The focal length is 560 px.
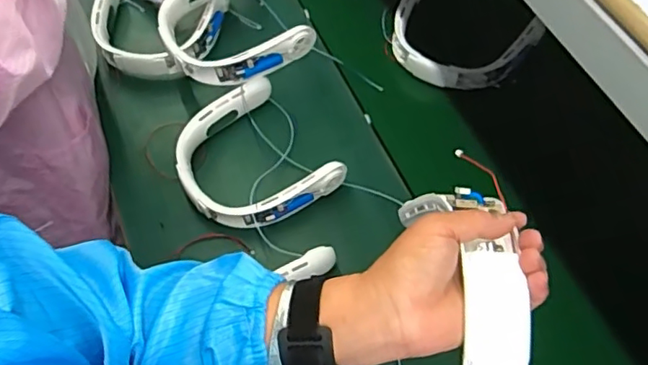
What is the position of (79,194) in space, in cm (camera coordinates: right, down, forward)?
(-33.5, 1.6, 75.4)

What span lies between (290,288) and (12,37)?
0.36 meters

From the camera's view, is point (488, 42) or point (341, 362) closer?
point (341, 362)

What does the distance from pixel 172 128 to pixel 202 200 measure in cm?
14.2

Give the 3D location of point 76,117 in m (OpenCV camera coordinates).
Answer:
(-0.322, -0.084, 0.719)

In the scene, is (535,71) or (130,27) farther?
(130,27)

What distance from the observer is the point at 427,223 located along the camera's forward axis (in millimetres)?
366

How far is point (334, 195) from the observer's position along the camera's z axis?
0.85 meters

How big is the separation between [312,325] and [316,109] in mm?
623

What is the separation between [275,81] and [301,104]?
5.9cm

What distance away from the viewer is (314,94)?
3.134 ft

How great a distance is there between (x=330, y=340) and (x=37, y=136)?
52.6cm

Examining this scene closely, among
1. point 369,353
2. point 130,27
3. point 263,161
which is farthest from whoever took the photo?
point 130,27

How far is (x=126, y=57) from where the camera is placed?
91.1 centimetres

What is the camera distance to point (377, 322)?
1.162 ft

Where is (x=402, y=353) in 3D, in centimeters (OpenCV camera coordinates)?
(4.9, 10.8, 35.7)

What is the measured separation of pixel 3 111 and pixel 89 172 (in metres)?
0.25

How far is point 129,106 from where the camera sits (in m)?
0.94

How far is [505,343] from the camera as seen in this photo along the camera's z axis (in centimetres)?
36.6

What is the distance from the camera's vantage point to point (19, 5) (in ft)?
1.68

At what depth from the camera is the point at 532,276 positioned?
36.8cm

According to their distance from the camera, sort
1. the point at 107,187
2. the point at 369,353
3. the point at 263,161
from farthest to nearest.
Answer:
the point at 263,161, the point at 107,187, the point at 369,353
